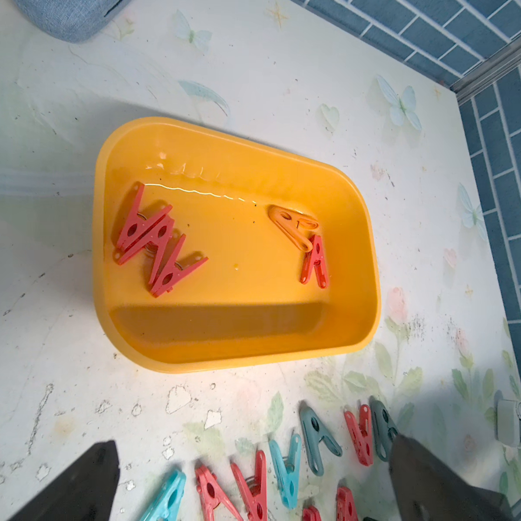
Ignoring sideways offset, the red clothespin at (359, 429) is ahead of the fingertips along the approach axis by 14.8 cm.
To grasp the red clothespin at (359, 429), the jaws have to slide right.
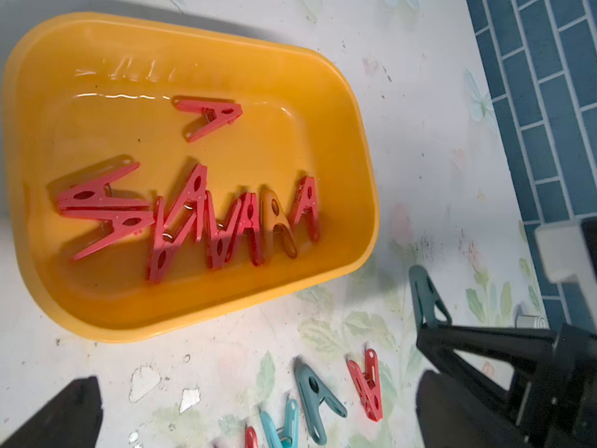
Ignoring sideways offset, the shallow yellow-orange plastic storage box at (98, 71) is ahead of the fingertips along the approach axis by 17.3 cm.
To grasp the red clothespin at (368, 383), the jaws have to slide right.
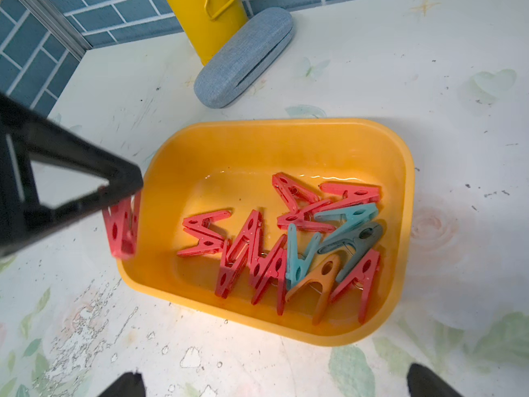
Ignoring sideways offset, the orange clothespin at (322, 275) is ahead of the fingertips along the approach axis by 13.3 cm.
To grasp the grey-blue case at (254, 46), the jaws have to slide left.
